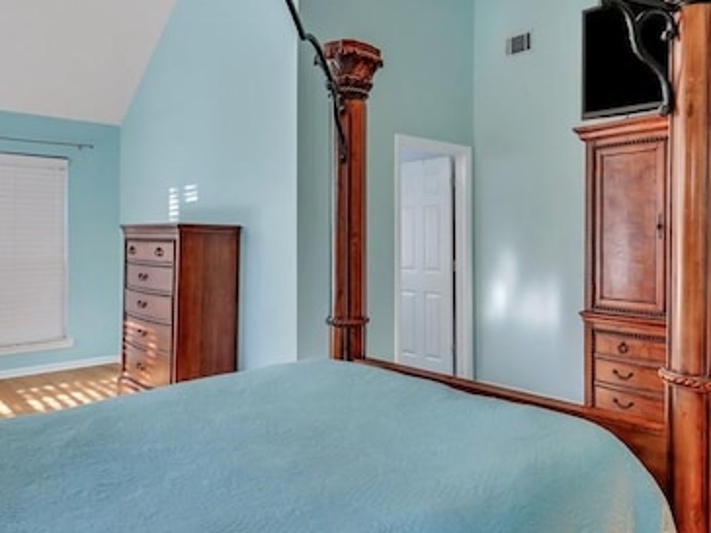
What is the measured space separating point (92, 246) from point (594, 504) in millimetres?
5814

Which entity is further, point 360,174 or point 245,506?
point 360,174

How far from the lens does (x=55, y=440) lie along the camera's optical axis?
1.35 metres

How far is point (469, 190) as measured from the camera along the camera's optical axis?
453 cm

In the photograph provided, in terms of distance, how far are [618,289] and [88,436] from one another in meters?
2.73

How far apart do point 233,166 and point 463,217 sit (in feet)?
5.87

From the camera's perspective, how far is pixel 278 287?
3.76 m

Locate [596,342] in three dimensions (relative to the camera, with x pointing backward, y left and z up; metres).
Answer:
(-3.22, -1.43, -0.45)

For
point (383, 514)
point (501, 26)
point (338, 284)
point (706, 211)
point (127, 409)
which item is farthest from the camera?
point (501, 26)

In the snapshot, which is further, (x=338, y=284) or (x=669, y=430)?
(x=338, y=284)

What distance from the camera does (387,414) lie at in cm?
141

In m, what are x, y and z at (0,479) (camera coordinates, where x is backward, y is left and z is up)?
(-1.15, 0.63, -0.38)

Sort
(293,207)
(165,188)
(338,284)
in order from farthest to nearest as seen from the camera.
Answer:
(165,188) → (293,207) → (338,284)

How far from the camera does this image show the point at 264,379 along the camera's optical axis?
178 centimetres

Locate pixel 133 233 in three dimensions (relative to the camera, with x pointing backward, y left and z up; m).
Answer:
(-4.33, 1.53, 0.24)

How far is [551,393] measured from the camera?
13.5 ft

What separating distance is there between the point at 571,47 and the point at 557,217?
4.01 feet

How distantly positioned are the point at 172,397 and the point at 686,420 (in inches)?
51.1

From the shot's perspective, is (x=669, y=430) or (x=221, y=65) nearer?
(x=669, y=430)

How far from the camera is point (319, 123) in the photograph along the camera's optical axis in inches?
146

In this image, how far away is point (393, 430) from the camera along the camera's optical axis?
1304 mm

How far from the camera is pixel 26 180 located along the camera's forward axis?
18.5 feet

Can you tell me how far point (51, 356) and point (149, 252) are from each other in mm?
2440
